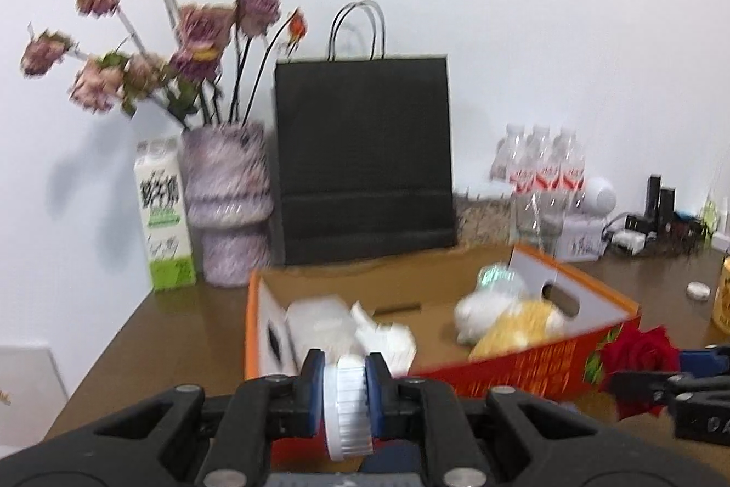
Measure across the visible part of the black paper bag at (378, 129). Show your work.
Actual size ≈ 25.8 cm
Opposite edges: (273, 137), (451, 125)
Size in the image = √((451 − 273)² + (137 − 125)²) = 178 px
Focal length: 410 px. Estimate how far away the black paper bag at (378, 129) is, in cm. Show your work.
Depth = focal length × actual size ÷ size in the image = 410 × 25.8 ÷ 178 = 59.4 cm
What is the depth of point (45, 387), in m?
0.75
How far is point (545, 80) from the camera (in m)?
0.67
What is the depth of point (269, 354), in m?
0.32
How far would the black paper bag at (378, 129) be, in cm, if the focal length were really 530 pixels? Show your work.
Depth = focal length × actual size ÷ size in the image = 530 × 25.8 ÷ 178 = 76.8 cm
